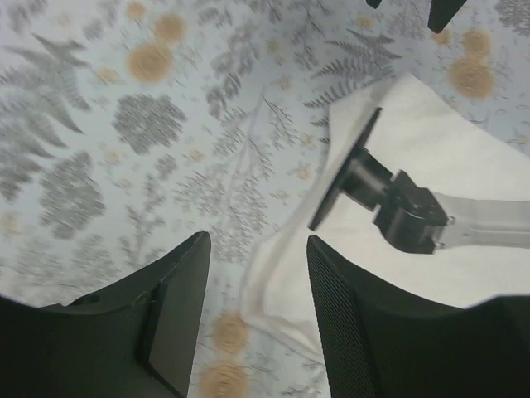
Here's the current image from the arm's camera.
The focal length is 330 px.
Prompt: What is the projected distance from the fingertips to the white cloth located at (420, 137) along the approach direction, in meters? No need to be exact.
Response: about 0.13 m

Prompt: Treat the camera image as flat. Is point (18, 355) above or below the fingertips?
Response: below

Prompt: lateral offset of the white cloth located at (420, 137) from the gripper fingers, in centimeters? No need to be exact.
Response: right by 14 cm

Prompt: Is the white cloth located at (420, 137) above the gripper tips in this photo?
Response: yes

